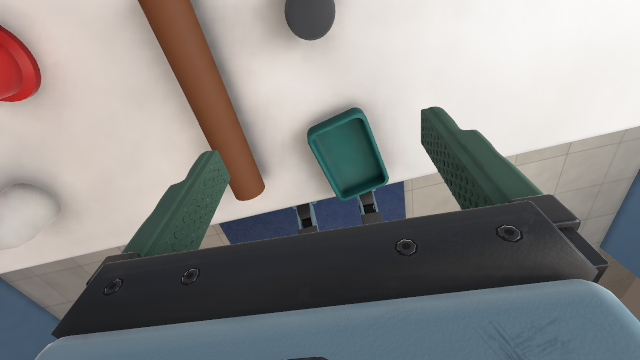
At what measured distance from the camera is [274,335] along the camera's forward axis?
4.9 cm

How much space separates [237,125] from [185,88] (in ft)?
0.216

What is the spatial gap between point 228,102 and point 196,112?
3.6 cm

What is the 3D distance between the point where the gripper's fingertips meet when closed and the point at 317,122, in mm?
219

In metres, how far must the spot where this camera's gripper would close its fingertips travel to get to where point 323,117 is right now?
0.218

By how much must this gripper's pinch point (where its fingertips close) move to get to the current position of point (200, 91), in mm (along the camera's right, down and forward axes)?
(-124, -74, 136)

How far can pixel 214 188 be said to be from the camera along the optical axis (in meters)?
0.141

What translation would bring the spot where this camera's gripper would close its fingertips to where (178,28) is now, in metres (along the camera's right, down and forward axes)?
(-0.131, -0.123, 0.105)

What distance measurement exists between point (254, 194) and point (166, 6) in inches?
8.63

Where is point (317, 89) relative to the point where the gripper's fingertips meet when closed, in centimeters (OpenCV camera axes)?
(-0.2, -9.3, 18.8)

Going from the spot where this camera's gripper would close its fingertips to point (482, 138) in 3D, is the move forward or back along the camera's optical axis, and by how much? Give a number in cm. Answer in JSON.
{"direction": "back", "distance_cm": 4.5}

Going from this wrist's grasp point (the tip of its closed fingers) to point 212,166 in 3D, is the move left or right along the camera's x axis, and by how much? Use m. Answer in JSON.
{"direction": "left", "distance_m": 0.055}

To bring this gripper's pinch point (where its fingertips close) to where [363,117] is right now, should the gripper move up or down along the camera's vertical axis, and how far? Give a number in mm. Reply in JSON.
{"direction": "up", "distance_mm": 58}

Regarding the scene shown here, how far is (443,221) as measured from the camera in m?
0.062

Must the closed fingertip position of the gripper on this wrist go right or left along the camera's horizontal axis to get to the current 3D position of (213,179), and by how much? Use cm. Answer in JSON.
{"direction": "left", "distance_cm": 5.4}

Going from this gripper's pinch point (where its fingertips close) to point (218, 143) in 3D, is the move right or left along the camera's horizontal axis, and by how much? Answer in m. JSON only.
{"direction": "left", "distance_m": 0.118}

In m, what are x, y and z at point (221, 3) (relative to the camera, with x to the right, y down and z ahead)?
(-0.102, -0.183, 0.283)

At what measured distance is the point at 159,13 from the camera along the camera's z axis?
24.7 centimetres

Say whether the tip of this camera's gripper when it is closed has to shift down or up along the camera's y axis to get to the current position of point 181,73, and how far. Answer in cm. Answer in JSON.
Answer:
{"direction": "up", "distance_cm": 8.9}

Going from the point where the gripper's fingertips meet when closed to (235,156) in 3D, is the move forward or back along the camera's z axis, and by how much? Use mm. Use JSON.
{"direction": "forward", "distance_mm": 182}
